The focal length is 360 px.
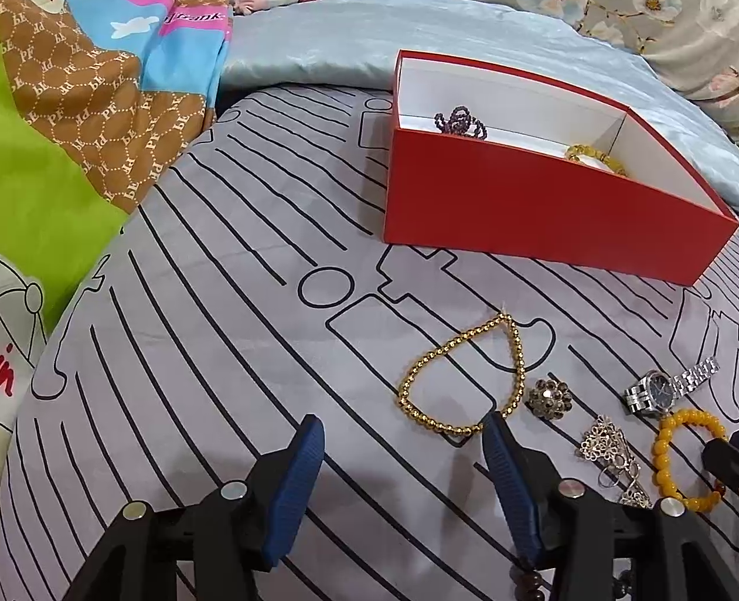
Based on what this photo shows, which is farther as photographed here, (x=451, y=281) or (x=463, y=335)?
(x=451, y=281)

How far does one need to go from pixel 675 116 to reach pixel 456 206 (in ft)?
2.169

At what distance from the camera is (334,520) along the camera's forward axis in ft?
0.350

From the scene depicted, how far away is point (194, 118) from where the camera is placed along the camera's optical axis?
0.295 metres

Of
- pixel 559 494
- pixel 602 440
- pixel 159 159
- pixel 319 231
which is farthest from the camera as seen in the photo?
pixel 159 159

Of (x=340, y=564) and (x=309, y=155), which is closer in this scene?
(x=340, y=564)

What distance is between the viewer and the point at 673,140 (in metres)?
0.311

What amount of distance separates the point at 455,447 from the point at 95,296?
0.195 meters

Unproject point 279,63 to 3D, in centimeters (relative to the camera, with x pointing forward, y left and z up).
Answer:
(30.5, 9.7, 24.4)

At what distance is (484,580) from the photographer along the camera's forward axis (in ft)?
0.304

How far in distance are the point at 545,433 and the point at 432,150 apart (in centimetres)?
12.6

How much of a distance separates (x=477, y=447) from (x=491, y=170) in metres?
0.116

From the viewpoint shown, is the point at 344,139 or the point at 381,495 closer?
the point at 381,495

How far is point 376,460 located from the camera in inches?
4.73

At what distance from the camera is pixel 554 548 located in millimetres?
54

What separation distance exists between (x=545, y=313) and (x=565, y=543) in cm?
12.7

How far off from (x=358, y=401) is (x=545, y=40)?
91.8cm

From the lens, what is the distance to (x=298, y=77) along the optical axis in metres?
0.314

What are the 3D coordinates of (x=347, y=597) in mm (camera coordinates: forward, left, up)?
(90, 10, -98)

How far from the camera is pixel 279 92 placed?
1.058 ft

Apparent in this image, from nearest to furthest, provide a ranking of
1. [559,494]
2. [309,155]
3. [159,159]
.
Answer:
[559,494]
[309,155]
[159,159]

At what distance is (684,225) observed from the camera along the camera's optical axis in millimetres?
145

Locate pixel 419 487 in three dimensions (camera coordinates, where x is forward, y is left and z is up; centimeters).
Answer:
(11.5, -1.7, -6.6)
